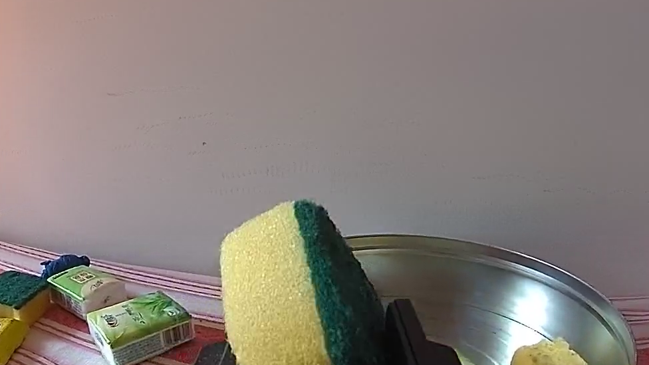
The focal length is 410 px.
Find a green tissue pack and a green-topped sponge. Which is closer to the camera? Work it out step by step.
Green tissue pack: pixel (133, 330), depth ≈ 27.7 cm
Green-topped sponge: pixel (303, 312), depth ≈ 9.1 cm
Depths: 9.1 < 27.7
Closer to the camera: green-topped sponge
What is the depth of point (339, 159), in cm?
44.9
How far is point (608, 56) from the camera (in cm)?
38.0
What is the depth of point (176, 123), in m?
0.450
